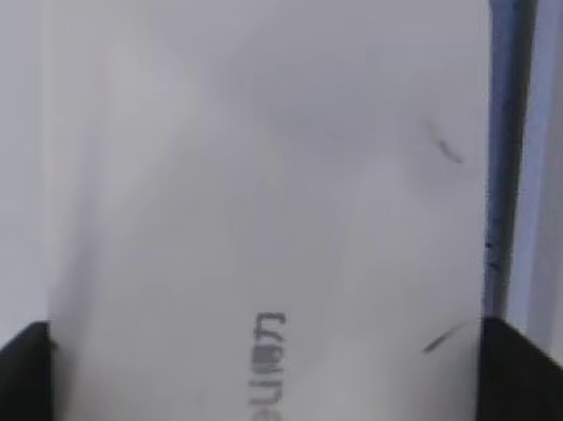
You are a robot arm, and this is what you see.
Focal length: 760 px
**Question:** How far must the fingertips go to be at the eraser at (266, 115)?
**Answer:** 0.043 metres.

